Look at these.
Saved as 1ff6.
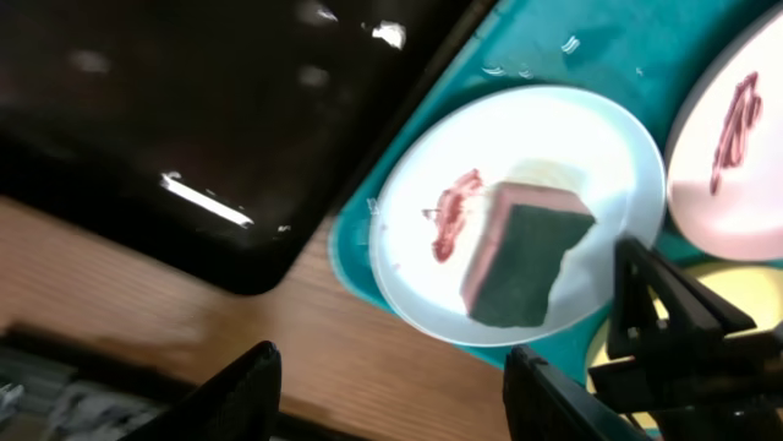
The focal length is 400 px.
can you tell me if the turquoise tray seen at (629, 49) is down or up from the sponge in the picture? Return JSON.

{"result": "up"}

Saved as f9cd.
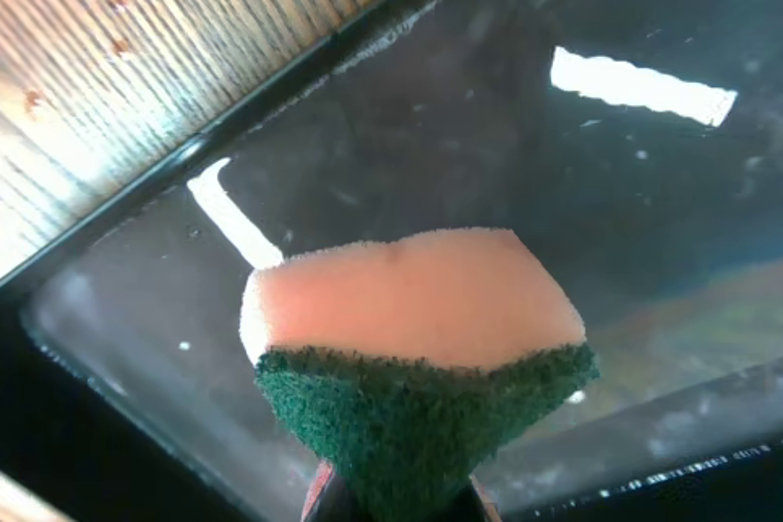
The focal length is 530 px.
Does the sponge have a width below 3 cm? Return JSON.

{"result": false}

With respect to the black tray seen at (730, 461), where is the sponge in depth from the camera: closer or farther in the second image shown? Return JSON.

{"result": "closer"}

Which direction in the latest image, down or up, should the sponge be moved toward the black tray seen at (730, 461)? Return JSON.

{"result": "down"}

